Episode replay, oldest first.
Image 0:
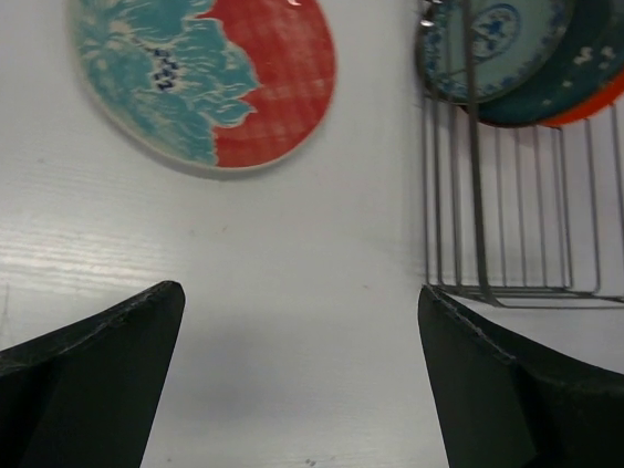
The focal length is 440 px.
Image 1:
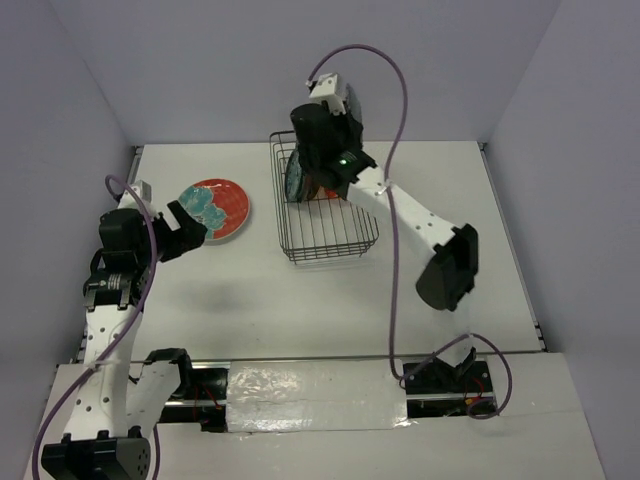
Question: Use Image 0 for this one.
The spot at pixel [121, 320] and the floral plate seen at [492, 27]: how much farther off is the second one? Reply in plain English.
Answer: The difference in camera distance, the floral plate seen at [492, 27] minus the spot at pixel [121, 320], is 0.298 m.

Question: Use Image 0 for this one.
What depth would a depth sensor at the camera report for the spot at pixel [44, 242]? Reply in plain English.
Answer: The spot at pixel [44, 242] appears at a camera distance of 0.304 m.

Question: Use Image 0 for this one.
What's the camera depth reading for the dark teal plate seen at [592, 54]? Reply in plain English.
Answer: The camera sees the dark teal plate seen at [592, 54] at a depth of 0.346 m.

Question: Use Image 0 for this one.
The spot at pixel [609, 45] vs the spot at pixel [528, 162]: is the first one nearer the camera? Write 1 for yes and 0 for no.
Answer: 1

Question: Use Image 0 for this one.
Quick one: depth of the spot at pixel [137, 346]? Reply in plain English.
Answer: Seen from the camera, the spot at pixel [137, 346] lies at a depth of 0.115 m.

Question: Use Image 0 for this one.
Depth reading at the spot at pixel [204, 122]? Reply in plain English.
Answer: The depth at the spot at pixel [204, 122] is 0.349 m.

